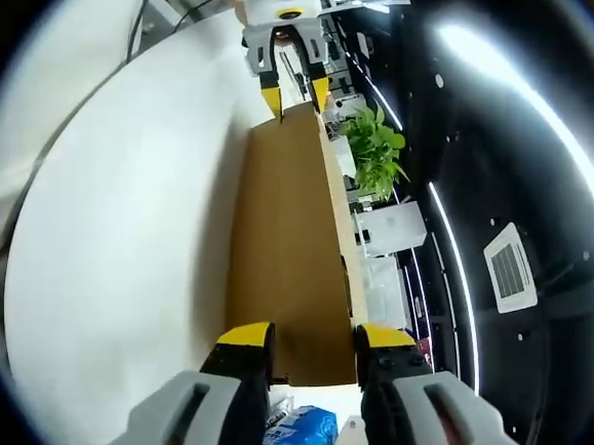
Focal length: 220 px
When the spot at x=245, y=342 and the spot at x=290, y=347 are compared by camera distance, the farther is the spot at x=290, y=347.
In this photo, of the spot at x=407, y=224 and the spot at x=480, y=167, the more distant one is the spot at x=407, y=224.
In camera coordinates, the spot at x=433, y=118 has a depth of 283.0 centimetres.
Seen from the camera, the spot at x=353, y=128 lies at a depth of 76.0 centimetres.
